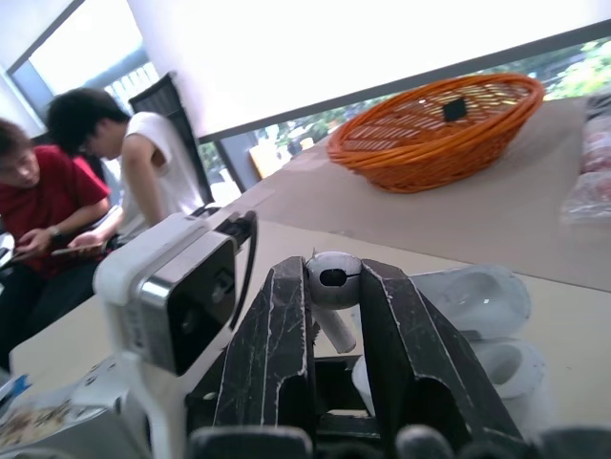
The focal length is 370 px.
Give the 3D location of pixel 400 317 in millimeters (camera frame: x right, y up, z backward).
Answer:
(17, -16, -68)

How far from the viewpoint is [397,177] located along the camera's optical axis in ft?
1.44

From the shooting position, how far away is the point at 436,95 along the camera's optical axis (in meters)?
0.57

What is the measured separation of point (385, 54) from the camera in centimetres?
85.9

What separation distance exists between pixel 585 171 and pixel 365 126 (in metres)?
0.33

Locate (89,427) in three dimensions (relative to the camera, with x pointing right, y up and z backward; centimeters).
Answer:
(-9.4, -8.5, -15.9)

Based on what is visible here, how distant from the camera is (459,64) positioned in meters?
0.77

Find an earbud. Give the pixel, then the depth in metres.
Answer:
(331, 279), 0.095 metres

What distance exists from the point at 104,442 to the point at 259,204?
1.705 feet

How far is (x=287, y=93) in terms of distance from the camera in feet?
3.60

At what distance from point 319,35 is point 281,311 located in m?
1.01

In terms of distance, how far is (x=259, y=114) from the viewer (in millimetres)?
1213

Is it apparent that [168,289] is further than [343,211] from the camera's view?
No

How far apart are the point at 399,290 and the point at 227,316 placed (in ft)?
0.30

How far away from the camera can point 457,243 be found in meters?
0.35

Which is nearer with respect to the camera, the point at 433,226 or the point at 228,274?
the point at 228,274

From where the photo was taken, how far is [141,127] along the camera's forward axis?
1.06m

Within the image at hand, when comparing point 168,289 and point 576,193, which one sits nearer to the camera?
point 168,289
